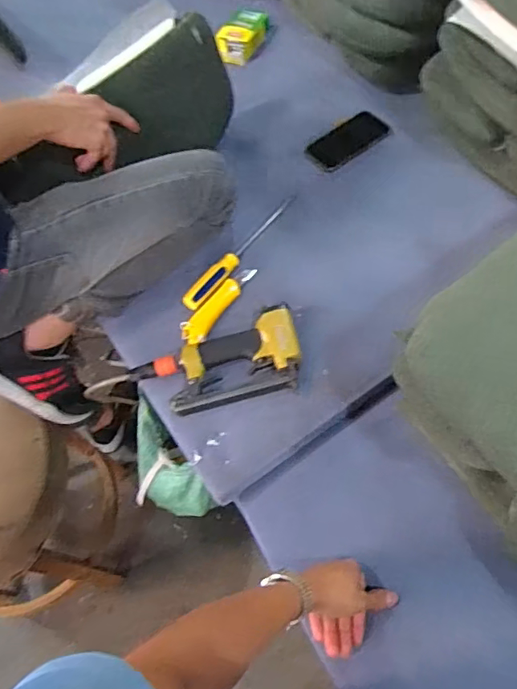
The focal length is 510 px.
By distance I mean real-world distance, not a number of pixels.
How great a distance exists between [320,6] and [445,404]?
954 mm

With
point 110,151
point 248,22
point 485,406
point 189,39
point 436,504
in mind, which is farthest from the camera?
point 248,22

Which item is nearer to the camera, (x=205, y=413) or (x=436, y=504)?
(x=436, y=504)

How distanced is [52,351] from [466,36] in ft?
2.687

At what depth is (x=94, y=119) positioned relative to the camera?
788 millimetres

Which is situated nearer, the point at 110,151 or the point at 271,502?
the point at 271,502

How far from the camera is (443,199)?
34.81 inches

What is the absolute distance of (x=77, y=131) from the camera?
30.76 inches

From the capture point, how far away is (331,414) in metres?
0.725

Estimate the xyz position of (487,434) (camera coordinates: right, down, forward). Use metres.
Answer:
(0.231, 0.090, 0.493)

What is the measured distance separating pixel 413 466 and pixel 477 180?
52.9 cm

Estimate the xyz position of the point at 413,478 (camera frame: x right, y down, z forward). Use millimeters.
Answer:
(213, 184, 680)

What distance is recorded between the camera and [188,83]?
955mm

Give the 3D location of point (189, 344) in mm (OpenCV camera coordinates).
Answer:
(-100, 1, 789)

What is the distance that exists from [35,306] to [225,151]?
44.0 centimetres

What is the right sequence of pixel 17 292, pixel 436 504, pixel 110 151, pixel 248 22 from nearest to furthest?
pixel 436 504, pixel 17 292, pixel 110 151, pixel 248 22

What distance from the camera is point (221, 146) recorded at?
974 mm

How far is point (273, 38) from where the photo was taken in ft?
3.825

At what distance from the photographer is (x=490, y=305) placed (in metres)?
0.529

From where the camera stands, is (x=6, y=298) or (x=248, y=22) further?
(x=248, y=22)

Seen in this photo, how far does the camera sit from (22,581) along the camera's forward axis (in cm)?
145.6

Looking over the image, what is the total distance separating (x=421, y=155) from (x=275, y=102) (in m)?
0.324

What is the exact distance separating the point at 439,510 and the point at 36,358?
0.666m
